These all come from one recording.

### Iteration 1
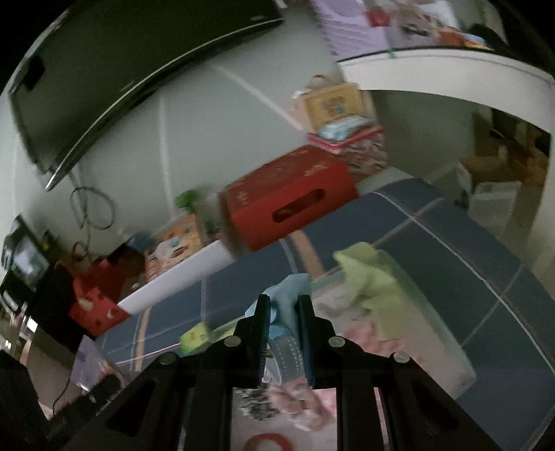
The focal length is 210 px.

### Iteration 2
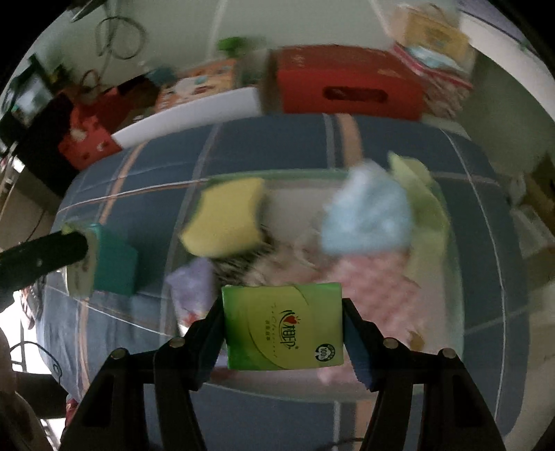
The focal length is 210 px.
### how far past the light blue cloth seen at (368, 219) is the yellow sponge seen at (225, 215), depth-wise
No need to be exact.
4 cm

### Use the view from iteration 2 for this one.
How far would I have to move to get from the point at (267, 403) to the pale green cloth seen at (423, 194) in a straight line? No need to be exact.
27 cm

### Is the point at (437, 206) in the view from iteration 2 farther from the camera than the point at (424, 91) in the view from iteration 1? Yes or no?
No

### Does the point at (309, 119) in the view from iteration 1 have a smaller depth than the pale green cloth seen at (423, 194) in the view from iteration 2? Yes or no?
No

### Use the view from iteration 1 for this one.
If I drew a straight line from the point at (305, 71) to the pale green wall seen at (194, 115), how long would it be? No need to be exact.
40 cm

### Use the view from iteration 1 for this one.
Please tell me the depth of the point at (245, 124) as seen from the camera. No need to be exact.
63 cm

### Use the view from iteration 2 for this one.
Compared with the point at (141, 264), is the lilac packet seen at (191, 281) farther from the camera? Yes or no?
No

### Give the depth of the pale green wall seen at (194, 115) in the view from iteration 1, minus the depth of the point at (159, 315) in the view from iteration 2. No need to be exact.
33 cm

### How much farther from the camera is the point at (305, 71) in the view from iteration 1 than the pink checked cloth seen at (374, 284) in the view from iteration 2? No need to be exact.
38 cm

